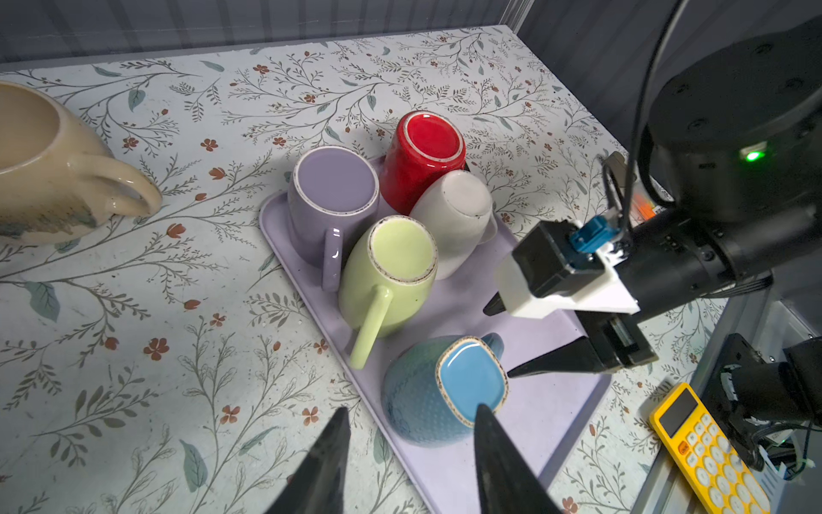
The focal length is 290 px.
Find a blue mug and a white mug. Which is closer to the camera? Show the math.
Blue mug: at (446, 375), depth ≈ 19.0 cm
White mug: at (455, 206), depth ≈ 26.0 cm
Compare the depths: 19.0 < 26.0
Closer: blue mug
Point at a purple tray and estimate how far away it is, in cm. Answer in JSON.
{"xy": [549, 407], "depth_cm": 31.5}
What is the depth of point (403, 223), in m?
0.234
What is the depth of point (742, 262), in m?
0.165
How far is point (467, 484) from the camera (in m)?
0.259
